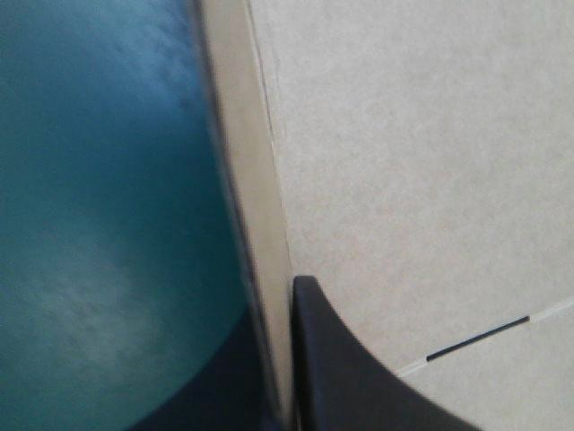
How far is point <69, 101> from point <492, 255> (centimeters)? 20.5 cm
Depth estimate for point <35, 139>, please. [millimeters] 182 mm
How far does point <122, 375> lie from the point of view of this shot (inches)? 8.1 in
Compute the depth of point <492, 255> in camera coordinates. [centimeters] 21.9 cm
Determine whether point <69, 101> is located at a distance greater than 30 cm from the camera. no
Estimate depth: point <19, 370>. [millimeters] 197 mm
